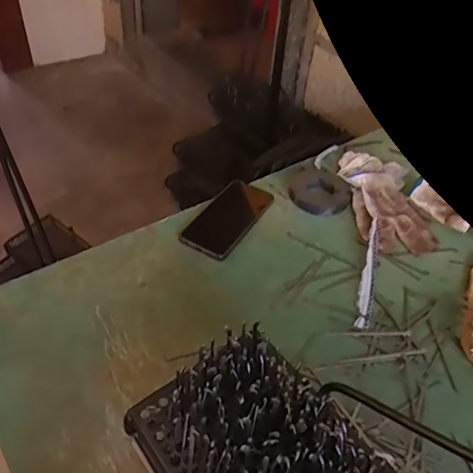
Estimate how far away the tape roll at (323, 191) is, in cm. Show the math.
Opposite edges: (288, 191), (351, 191)
True span across the view ~ 10.2 cm
Span in pixels = 351 - 288 = 63 px
Focal length ~ 470 px
Distance = focal length * true span / span in pixels = 470 * 10.2 / 63 = 76.1 cm
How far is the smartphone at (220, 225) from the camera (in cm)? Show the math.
Opposite edges: (256, 186), (199, 251)
True span across the view ~ 12.7 cm
Span in pixels = sqrt((256 - 199)**2 + (251 - 186)**2) = 86 px
Distance = focal length * true span / span in pixels = 470 * 12.7 / 86 = 69.4 cm
